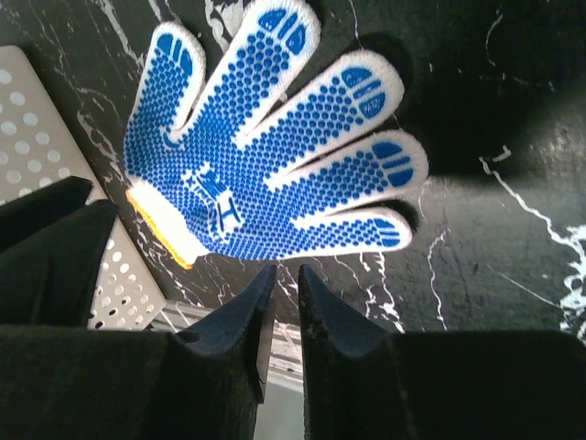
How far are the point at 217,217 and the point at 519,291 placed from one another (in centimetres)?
16.9

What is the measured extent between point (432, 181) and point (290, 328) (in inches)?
7.18

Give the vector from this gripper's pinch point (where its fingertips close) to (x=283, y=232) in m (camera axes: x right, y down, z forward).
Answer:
(-0.003, -0.015, 0.060)

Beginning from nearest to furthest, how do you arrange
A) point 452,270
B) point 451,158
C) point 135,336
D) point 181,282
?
point 135,336 → point 451,158 → point 452,270 → point 181,282

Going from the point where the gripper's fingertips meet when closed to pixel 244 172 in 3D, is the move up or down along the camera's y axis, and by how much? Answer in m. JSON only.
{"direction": "up", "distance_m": 0.047}

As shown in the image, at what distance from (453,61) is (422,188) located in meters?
0.051

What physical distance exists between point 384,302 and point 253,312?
13.4 centimetres

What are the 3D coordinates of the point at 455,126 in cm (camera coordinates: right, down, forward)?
(5.8, -3.5, 12.9)

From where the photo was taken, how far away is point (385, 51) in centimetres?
12.6

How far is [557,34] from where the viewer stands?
100mm

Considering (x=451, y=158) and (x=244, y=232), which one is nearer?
(x=451, y=158)

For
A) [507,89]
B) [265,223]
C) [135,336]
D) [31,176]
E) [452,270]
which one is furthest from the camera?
[31,176]

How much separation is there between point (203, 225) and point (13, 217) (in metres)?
0.103

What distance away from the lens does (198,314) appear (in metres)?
0.377

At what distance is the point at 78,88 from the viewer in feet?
0.803

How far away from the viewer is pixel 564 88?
10.6cm

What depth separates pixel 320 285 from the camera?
0.381 feet

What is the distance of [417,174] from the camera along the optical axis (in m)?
0.143

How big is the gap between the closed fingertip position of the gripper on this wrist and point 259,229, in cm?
7.1

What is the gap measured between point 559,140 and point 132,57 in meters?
0.205

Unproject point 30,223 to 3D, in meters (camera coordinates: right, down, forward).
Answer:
(-0.129, 0.000, 0.174)

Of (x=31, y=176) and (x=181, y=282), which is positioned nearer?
(x=31, y=176)

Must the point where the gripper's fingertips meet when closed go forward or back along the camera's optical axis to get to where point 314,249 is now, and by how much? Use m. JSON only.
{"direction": "forward", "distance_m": 0.053}

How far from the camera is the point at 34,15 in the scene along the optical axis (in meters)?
0.223

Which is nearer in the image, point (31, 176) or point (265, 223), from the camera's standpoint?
point (265, 223)

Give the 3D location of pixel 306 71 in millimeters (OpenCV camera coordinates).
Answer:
(5, -62, 147)

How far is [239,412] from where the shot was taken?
0.061m
